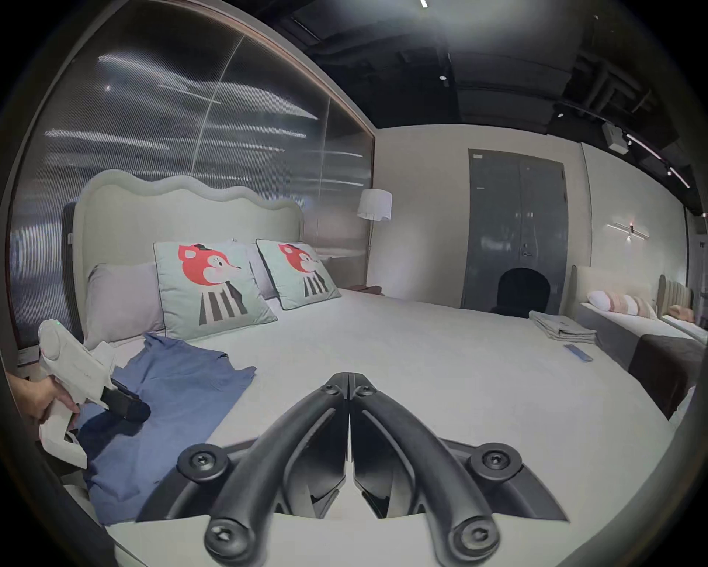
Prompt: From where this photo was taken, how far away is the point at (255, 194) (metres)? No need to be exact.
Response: 1.20 m

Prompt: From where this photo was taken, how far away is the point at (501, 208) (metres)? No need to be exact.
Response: 2.12 m

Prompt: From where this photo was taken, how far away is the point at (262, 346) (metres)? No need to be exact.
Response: 0.55 m

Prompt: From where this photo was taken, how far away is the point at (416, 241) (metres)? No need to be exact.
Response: 2.68 m

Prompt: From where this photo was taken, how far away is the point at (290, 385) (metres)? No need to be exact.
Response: 0.40 m

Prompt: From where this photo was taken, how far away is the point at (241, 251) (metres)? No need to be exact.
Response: 0.81 m

